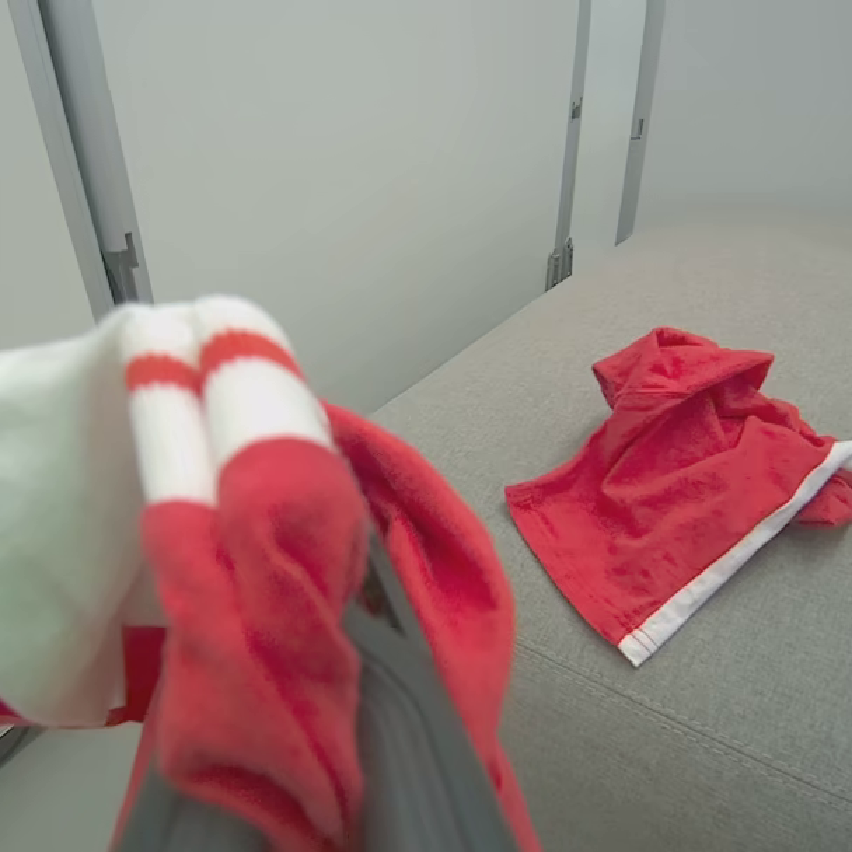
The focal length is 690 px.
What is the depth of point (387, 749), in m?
0.07
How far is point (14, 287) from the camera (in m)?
0.61
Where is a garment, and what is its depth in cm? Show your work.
Position in the image: (704, 467)
Edges: (541, 562), (788, 404)
Apparent span = sqrt((788 - 541)^2 + (562 - 404)^2) = 293 px
Actual span ≈ 18.7 cm
Distance from the camera = focal length * actual span / apparent span = 690 * 18.7 / 293 = 44.0 cm
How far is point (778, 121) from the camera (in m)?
1.12
